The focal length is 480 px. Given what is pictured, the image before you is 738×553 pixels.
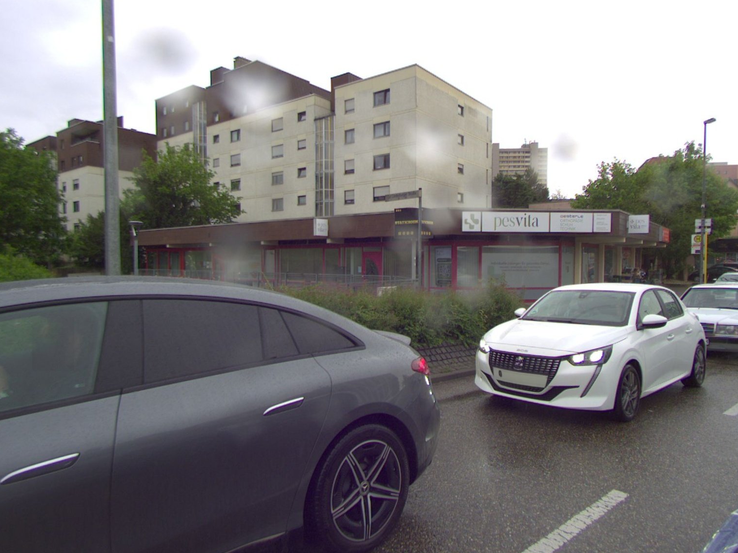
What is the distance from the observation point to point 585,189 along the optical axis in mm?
45117

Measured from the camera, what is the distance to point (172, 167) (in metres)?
38.4

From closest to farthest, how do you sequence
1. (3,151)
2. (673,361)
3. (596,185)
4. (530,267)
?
(673,361)
(530,267)
(3,151)
(596,185)

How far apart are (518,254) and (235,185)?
31.4 meters

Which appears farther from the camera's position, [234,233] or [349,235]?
[234,233]

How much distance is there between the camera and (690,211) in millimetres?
36888

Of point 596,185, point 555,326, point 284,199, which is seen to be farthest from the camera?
point 284,199

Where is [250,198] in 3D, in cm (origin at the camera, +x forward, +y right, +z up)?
(5355, -1326, 835)

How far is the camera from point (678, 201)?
37731 mm

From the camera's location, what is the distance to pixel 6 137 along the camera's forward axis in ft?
20.9

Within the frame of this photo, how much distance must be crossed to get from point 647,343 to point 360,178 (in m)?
39.8

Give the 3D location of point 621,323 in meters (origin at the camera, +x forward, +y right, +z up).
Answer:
(5.66, 2.90, -0.52)

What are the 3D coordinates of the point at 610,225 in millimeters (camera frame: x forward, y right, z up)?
(21081, 10372, 2145)

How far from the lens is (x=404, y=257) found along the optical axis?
23.4 metres

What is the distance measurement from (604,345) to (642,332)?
0.81 meters

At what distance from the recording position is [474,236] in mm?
21628

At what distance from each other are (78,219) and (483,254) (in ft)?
174

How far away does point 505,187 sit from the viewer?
223ft

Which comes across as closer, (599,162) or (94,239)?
(599,162)

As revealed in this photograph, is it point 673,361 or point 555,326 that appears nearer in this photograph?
point 555,326

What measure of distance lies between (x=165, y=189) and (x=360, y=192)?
54.2 ft

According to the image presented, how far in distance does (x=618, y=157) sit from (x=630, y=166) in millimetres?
2358

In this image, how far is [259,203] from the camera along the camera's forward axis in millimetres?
52674
